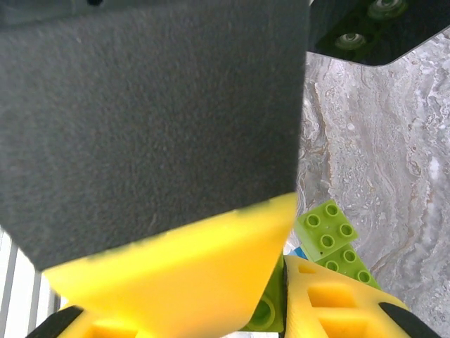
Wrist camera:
Hey, can you tell me if the green toy block near (324, 230) is narrower than 0.09 metres? Format: JSON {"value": true}
depth relative to the camera, the green brick near (266, 320) vs the green toy block near (324, 230): farther or closer? Format: JSON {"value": "closer"}
